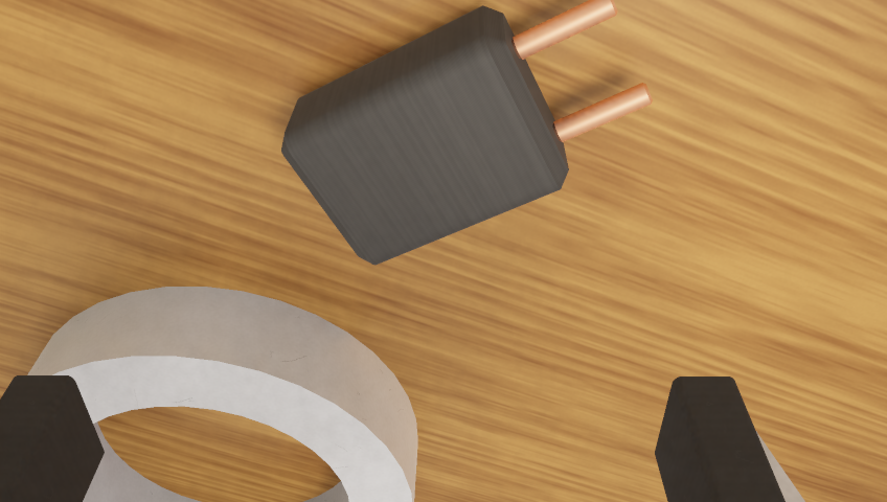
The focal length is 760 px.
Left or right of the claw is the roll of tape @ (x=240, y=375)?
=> Left for the roll of tape @ (x=240, y=375).
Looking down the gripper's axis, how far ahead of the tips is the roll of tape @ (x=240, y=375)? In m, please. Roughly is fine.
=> The roll of tape @ (x=240, y=375): 0.05 meters.
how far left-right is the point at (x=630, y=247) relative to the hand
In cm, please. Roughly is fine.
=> Looks like 5 centimeters right.
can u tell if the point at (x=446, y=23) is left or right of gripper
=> Right for the point at (x=446, y=23).
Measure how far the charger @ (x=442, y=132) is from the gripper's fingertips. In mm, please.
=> Approximately 53 millimeters.
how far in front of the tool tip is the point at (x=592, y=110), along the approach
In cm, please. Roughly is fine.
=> Estimated 6 centimeters.
